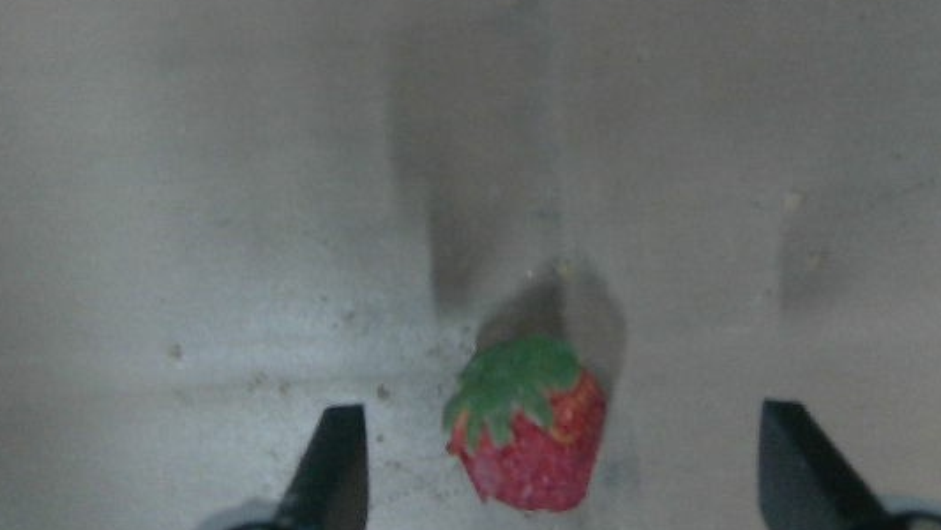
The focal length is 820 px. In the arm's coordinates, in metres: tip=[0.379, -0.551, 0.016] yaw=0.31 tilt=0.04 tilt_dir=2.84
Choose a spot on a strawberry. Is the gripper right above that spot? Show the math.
Strawberry: at (525, 416)
Spot straight below the gripper: (560, 440)
Gap right in the picture ≈ -0.007 m
Gap up in the picture ≈ 0.005 m
Picture right, in the arm's axes = (cos(yaw), sin(yaw)) = (cos(0.31), sin(0.31)) = (0.952, 0.305)
Picture up, in the arm's axes = (-sin(yaw), cos(yaw)) = (-0.305, 0.952)
Move = gap right × picture right + gap up × picture up = -0.007 × (0.952, 0.305) + 0.005 × (-0.305, 0.952) = (-0.008, 0.003) m
Target = tip + move = (0.379, -0.551) + (-0.008, 0.003) = (0.371, -0.548) m
Length of the move = √((-0.008)² + 0.003²) = 0.009 m
Lined up (within 0.02 m)? 0.009 < 0.02, so yes
